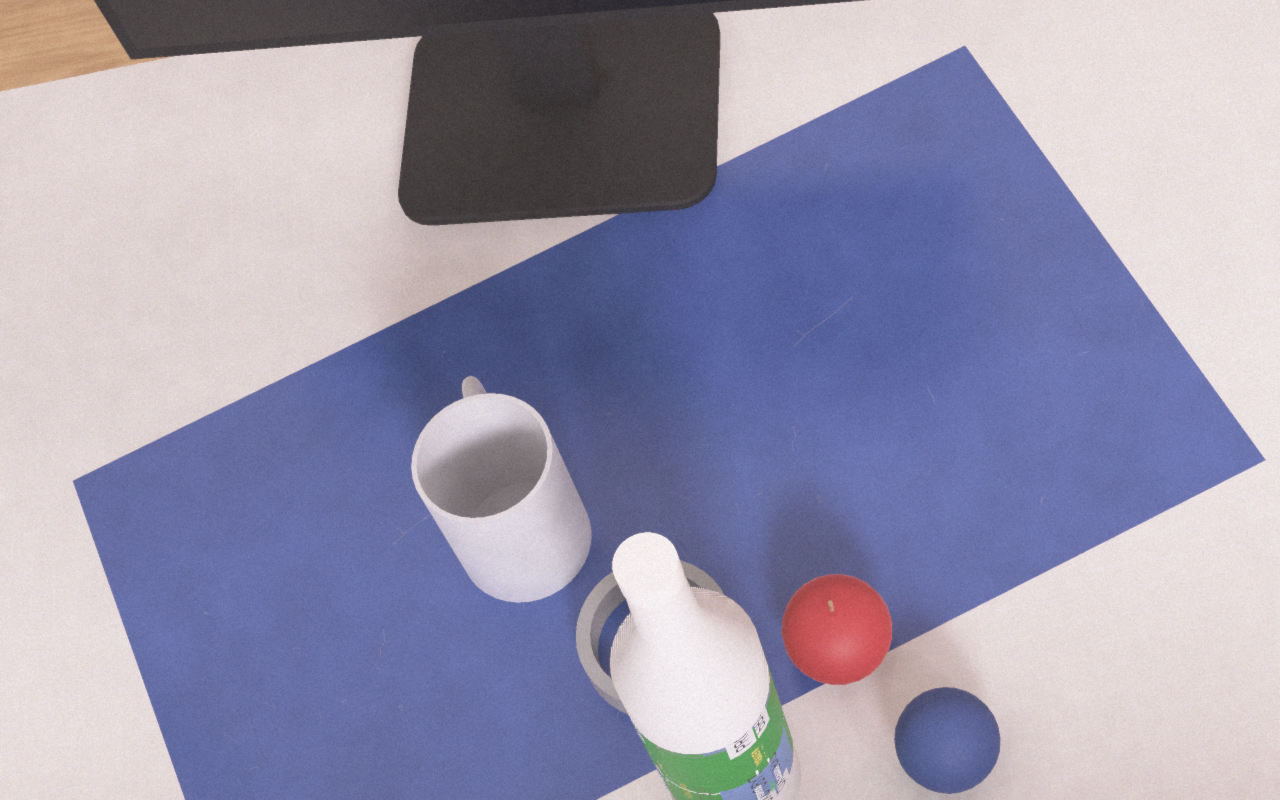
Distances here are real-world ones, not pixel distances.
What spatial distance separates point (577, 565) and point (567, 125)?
0.33 meters

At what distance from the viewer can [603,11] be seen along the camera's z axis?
1.34m

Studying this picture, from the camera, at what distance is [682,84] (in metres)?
1.43

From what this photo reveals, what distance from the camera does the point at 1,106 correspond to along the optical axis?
1545 millimetres

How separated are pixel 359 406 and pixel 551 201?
0.621 feet

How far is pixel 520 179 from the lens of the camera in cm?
141.7

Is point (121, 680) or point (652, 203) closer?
point (121, 680)

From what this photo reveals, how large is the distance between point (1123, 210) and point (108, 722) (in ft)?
2.34

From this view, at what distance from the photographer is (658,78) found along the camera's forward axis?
143.7cm

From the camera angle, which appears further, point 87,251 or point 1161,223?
point 87,251

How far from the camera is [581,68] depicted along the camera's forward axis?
4.622ft

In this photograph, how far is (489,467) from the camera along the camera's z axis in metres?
1.28

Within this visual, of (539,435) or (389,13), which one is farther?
(389,13)

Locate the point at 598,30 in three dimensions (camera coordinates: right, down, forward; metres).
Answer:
(-0.029, -0.260, 1.467)

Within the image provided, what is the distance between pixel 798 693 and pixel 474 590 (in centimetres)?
21.3

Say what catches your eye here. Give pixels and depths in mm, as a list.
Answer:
- ball (947, 740): 1129 mm
- bottle (697, 683): 1003 mm

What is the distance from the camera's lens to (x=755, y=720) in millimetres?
1053

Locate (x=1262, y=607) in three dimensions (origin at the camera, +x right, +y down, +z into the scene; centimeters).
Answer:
(35.6, 11.9, 119.3)
